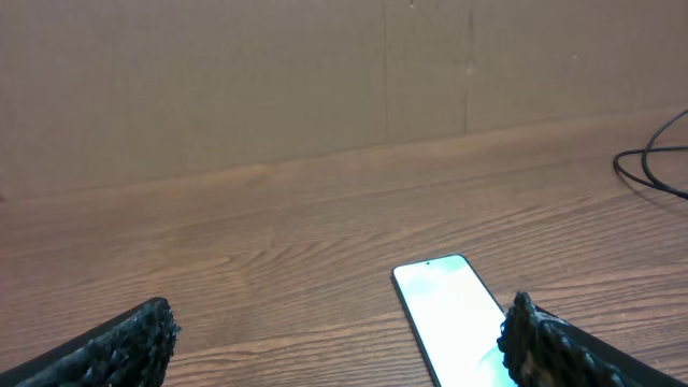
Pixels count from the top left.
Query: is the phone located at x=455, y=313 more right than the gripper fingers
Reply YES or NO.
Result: YES
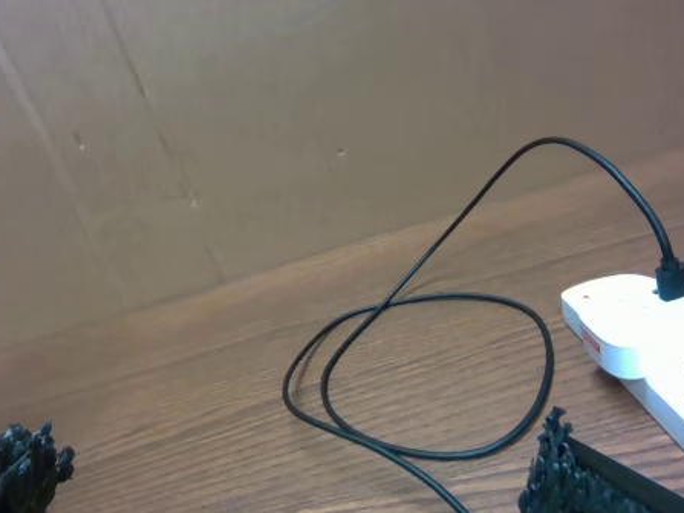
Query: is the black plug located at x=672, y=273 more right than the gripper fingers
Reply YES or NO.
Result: YES
